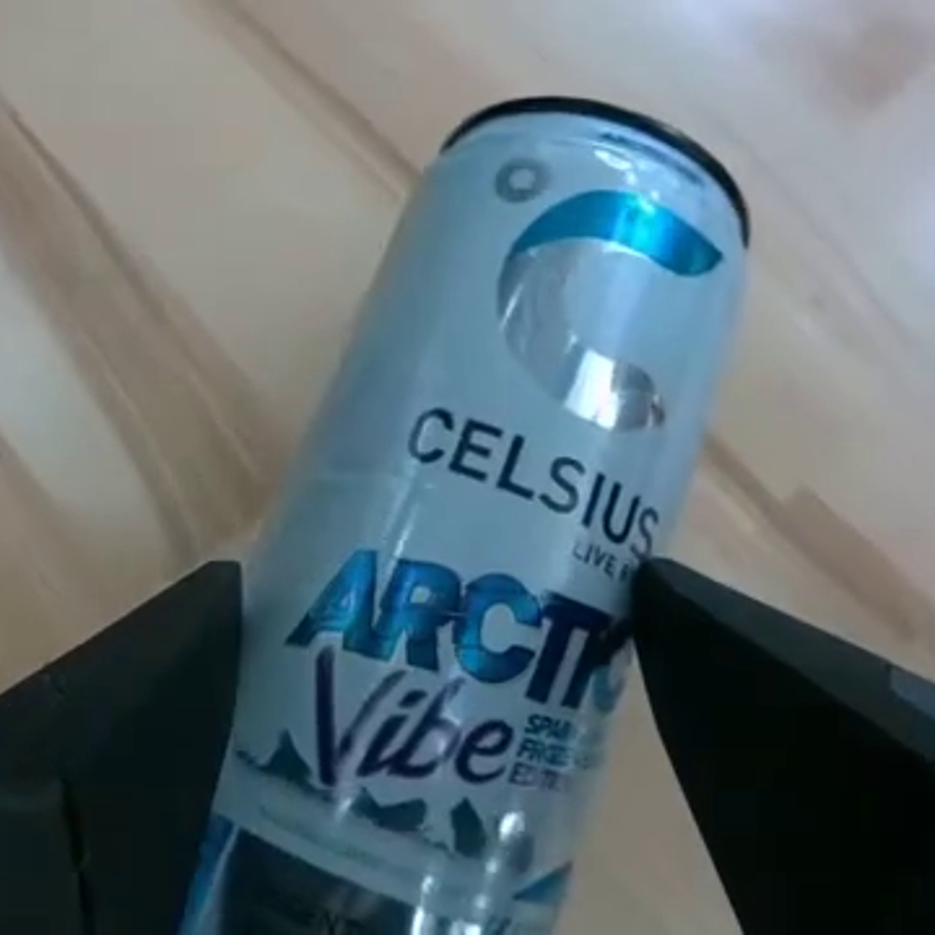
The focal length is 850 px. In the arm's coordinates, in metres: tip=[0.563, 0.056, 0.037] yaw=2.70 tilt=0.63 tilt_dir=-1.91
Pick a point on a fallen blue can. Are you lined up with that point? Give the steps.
Fallen blue can: pixel (512, 494)
Going straight down, the gripper lands at: (458, 603)
Offset right in the picture ≈ 0.005 m
Offset up in the picture ≈ 0.010 m
Picture right, in the arm's axes = (cos(yaw), sin(yaw)) = (cos(2.70), sin(2.70)) = (-0.904, 0.427)
Picture up, in the arm's axes = (-sin(yaw), cos(yaw)) = (-0.427, -0.904)
Move = offset right × picture right + offset up × picture up = 0.005 × (-0.904, 0.427) + 0.010 × (-0.427, -0.904) = (-0.009, -0.007) m
Goal = tip + move = (0.563, 0.056) + (-0.009, -0.007) = (0.554, 0.049) m
Length of the move = √((-0.009)² + (-0.007)²) = 0.011 m
Lined up (within 0.02 m)? 0.011 < 0.02, so yes
